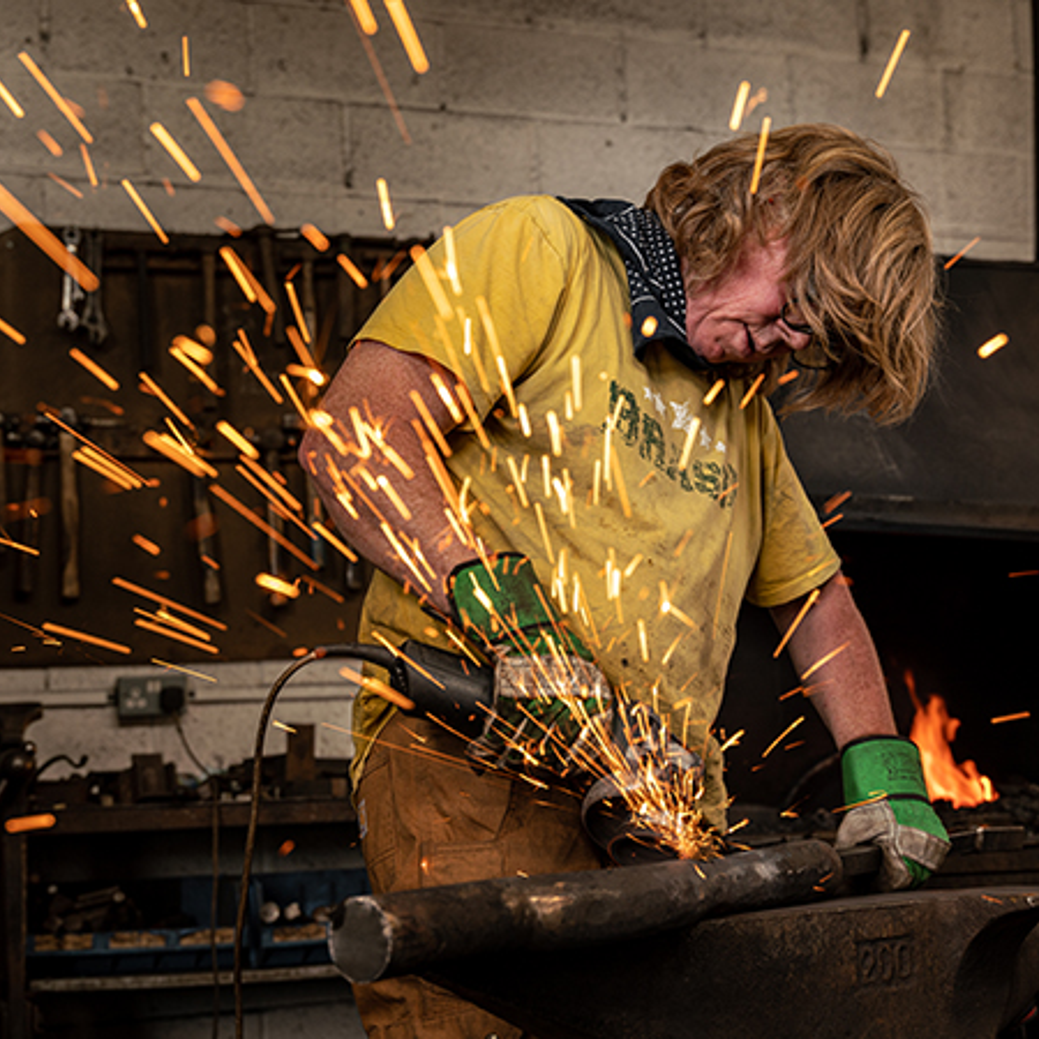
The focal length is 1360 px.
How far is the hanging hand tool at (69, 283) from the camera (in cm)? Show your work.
Opposite edges: (76, 228), (70, 331)
Real span parallel to the image plane ≈ 24.6 cm
Apparent span = √((76 - 70)² + (331 - 228)²) = 103 px
Distance = focal length × real span / apparent span = 1360 × 24.6 / 103 = 324.8 cm
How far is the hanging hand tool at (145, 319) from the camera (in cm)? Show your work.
Opposite edges: (143, 252), (148, 372)
Real span parallel to the image plane ≈ 28.9 cm
Apparent span = √((148 - 143)² + (372 - 252)²) = 120 px
Distance = focal length × real span / apparent span = 1360 × 28.9 / 120 = 327.5 cm
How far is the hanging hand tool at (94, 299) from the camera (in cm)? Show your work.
Opposite edges: (88, 232), (96, 345)
Real span parallel to the image plane ≈ 27.0 cm
Apparent span = √((96 - 88)² + (345 - 232)²) = 113 px
Distance = focal length × real span / apparent span = 1360 × 27.0 / 113 = 325.0 cm
